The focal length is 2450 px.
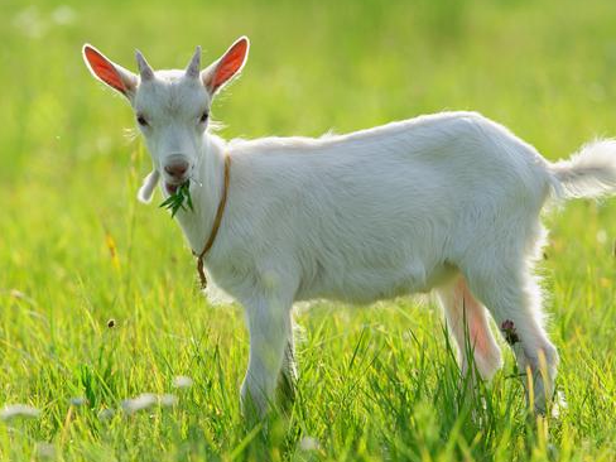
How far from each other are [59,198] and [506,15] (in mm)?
14364

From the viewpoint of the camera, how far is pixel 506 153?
31.6 feet

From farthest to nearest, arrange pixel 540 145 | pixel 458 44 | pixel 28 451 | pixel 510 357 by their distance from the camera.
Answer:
pixel 458 44, pixel 540 145, pixel 510 357, pixel 28 451

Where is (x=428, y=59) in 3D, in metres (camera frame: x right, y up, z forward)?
(1.30, 1.84, 26.35)

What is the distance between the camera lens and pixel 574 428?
8.66 metres

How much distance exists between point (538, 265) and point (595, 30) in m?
14.5

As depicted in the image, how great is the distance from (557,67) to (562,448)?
57.0ft

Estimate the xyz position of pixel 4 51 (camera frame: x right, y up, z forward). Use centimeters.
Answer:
(-312, 185, 2515)

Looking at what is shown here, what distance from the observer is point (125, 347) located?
10380 mm

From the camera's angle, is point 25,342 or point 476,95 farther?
point 476,95

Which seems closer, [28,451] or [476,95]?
[28,451]

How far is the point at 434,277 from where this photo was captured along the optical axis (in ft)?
31.9

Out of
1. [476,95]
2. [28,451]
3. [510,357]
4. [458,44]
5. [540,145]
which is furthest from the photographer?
[458,44]

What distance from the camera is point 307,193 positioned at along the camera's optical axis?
31.6ft

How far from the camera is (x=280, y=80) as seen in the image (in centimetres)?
2470

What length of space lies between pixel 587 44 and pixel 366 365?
1712cm

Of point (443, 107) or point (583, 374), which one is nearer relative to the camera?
point (583, 374)

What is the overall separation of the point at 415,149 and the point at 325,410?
1230 mm

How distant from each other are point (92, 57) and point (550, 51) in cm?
1783

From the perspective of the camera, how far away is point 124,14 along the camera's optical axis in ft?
99.9

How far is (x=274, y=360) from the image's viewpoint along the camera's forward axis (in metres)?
8.96

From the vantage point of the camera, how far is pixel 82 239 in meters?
14.6

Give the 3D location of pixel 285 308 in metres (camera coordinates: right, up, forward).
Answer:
(-0.08, -0.30, 9.33)
